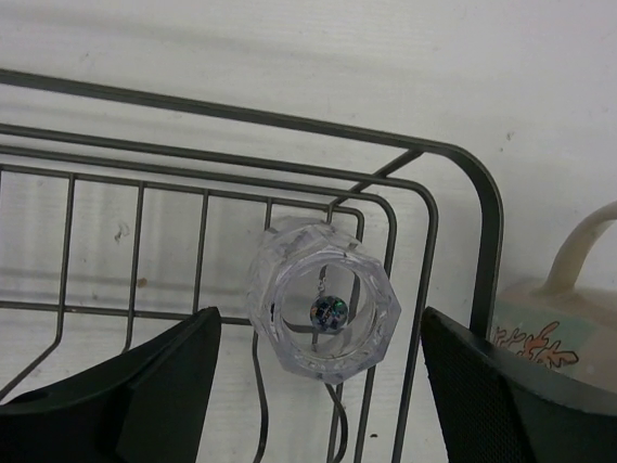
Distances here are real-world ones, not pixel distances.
What's the distance between point [285, 407] and point [571, 235]? 6.8 inches
I want to know how far point [285, 407] is from the camera. 9.5 inches
Depth reading at point [476, 141]? 9.6 inches
Estimate the distance from the camera to point [479, 44]. 9.5 inches
Give me the depth of point [377, 26]. 9.1 inches
